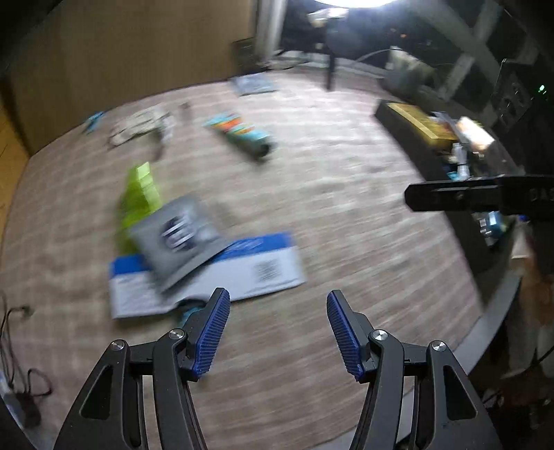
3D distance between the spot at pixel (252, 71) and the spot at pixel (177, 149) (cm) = 26.0
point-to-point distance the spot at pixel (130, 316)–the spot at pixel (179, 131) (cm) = 25.8
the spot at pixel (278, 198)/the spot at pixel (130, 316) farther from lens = spot at pixel (278, 198)
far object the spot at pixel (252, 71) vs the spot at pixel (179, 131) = spot at pixel (252, 71)
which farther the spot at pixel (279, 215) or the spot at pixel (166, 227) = spot at pixel (279, 215)
